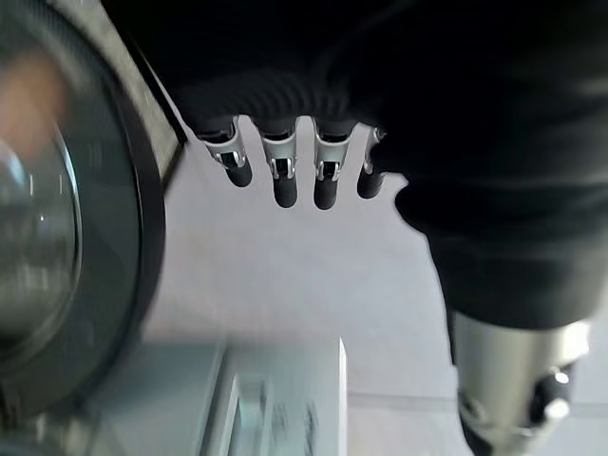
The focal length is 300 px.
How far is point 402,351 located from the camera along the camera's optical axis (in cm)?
75.2

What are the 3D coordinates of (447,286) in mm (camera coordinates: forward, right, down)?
(69, 32, 9)

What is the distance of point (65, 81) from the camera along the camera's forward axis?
190mm

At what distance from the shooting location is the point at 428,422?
0.68 metres

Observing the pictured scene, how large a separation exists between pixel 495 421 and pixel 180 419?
27.5 cm

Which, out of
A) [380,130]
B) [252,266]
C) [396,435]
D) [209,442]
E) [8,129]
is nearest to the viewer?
[380,130]

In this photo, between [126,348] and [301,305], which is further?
[301,305]

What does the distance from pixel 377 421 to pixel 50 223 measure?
0.72 m

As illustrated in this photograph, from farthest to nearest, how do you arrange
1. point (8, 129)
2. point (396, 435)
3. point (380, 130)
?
point (396, 435) → point (8, 129) → point (380, 130)

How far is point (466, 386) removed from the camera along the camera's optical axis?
0.08m

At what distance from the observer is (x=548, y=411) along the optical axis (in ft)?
0.22

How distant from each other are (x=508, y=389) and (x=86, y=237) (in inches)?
9.74

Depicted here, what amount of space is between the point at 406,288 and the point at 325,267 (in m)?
0.23

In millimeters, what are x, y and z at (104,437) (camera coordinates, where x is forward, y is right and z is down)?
(261, -183, 169)

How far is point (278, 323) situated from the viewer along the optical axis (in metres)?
0.79

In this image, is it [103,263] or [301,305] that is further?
[301,305]

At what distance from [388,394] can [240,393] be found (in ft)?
1.79

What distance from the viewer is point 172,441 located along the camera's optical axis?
258 mm

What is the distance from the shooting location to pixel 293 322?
79.1 centimetres

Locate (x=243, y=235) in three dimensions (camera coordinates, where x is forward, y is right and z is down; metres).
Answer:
(0.920, -0.209, -0.033)

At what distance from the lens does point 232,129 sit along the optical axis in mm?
127

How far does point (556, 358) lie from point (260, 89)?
85 millimetres
